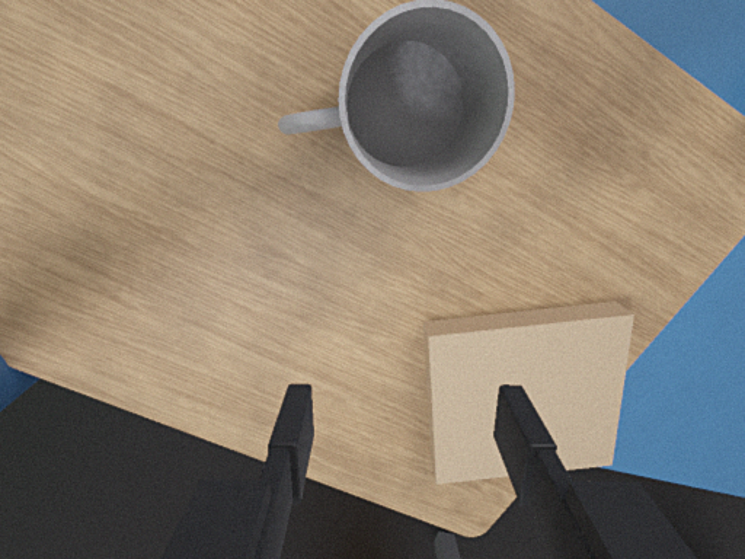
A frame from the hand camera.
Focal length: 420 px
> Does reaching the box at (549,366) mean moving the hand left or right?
right
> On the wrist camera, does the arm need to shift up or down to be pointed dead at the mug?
up
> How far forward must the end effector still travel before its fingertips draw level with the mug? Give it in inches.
approx. 7.6 inches
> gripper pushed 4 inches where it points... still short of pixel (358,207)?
yes
